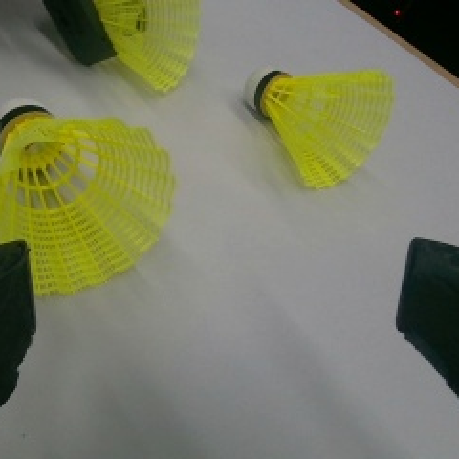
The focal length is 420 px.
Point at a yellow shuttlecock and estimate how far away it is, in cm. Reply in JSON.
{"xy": [326, 109], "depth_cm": 23.2}
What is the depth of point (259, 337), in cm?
16.0
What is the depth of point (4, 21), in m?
0.244
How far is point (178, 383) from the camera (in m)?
0.140
